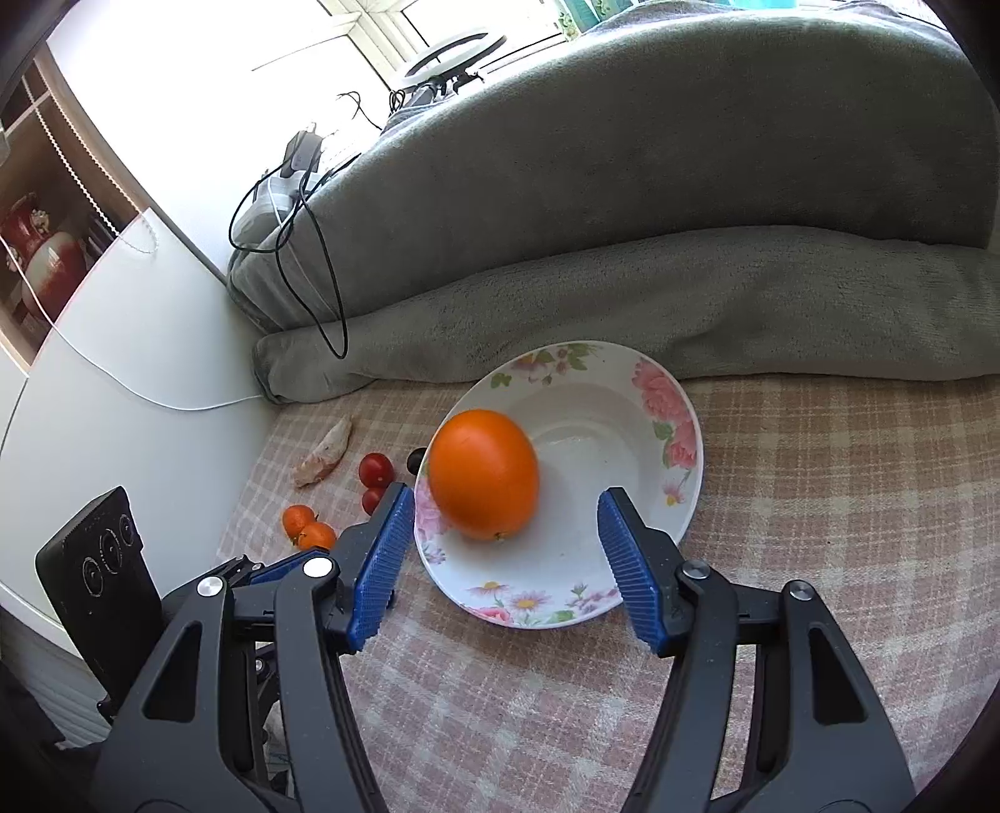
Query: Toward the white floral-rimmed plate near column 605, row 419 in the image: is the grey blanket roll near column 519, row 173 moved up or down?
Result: down
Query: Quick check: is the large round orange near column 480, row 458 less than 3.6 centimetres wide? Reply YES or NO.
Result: NO.
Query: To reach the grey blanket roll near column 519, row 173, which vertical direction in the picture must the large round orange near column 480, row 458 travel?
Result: up
